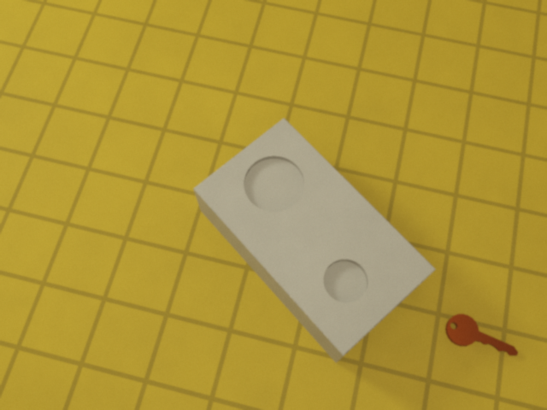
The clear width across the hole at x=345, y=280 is 0.024 m.
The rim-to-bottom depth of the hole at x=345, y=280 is 0.005 m.
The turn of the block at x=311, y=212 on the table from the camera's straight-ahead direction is 41°.
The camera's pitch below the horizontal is 69°.
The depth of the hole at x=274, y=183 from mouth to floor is 0.004 m.
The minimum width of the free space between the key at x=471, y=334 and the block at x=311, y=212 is 0.025 m.
